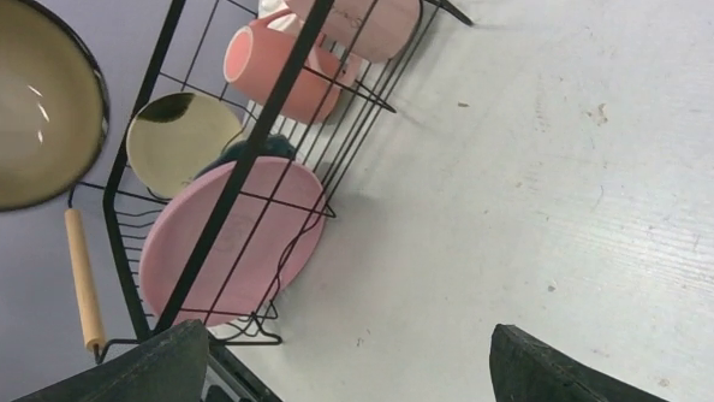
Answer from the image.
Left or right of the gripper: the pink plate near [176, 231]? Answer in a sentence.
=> Pretty sure it's left.
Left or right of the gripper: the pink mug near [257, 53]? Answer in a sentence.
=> Pretty sure it's left.
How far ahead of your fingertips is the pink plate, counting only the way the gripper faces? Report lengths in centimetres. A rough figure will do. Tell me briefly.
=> 22 centimeters in the pointing direction.
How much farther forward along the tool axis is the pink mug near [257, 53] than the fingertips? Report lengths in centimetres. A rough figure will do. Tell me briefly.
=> The pink mug near [257, 53]: 40 centimeters.
